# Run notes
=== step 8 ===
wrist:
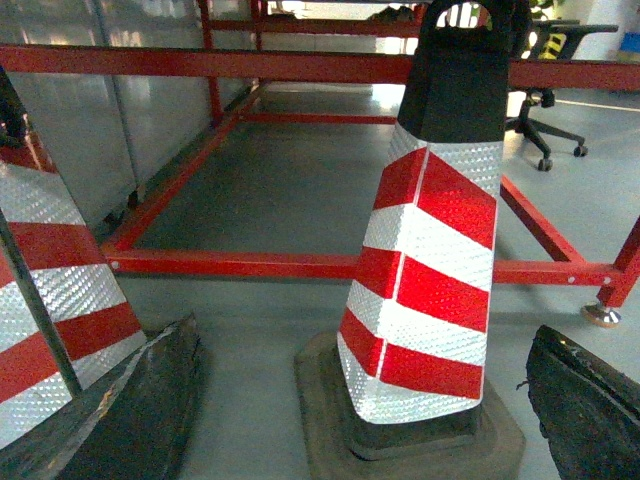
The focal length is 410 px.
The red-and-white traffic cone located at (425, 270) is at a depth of 51 centimetres.
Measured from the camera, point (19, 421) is 50 centimetres away.
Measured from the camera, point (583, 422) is 8 centimetres away.
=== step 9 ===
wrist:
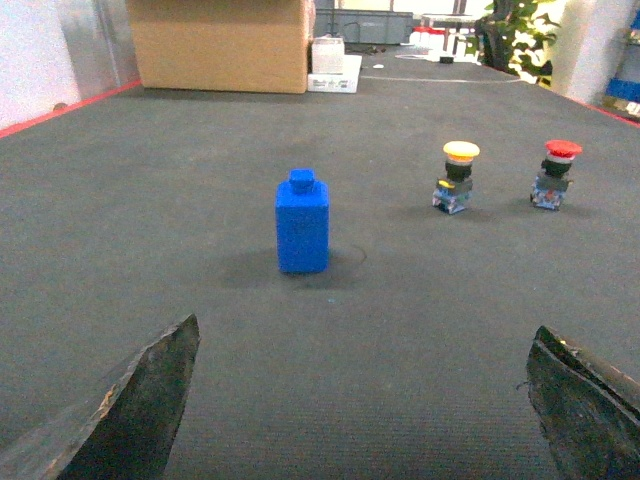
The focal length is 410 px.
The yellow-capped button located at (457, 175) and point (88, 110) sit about 86 centimetres from each other.
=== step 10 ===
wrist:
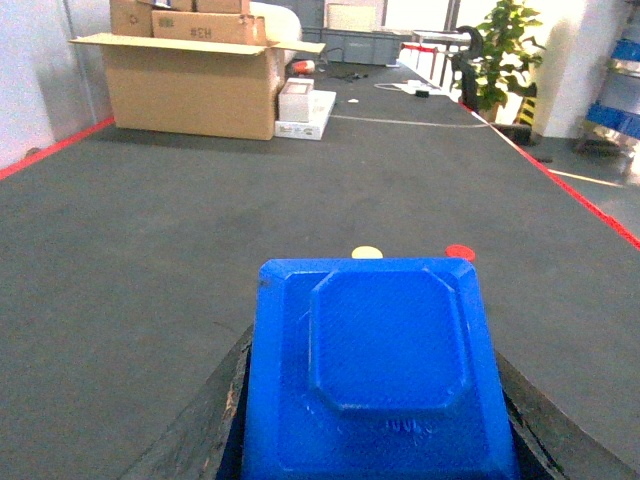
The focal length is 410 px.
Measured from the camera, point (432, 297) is 7 centimetres away.
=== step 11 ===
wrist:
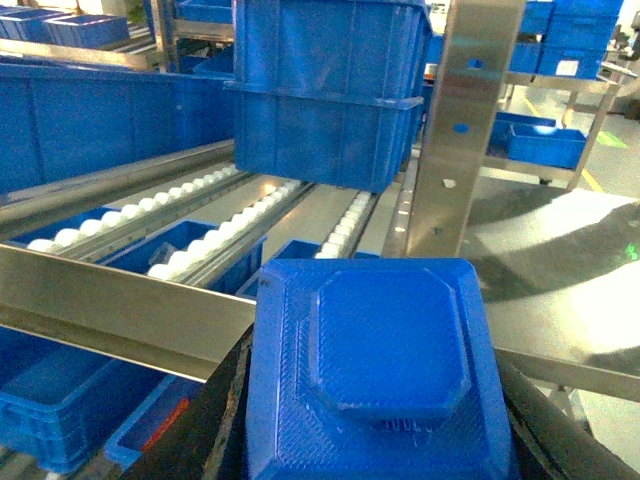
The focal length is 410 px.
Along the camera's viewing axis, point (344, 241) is 53 centimetres out.
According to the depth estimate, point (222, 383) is 7 centimetres from the camera.
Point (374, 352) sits 7 centimetres from the camera.
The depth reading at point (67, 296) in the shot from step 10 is 55 centimetres.
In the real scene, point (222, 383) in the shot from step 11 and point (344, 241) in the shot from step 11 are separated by 46 centimetres, point to point.
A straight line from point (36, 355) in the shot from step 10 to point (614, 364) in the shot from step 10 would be 69 centimetres long.
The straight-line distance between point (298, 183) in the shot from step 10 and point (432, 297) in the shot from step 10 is 88 centimetres.
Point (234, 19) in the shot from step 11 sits 72 centimetres from the camera.
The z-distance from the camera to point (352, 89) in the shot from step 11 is 70 centimetres.
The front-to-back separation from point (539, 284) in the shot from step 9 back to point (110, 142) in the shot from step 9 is 35 centimetres.
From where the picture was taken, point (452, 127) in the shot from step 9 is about 88 centimetres away.
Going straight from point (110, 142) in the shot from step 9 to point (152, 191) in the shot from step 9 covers 27 centimetres.
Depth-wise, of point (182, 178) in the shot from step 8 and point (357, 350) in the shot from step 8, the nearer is point (357, 350) in the shot from step 8.
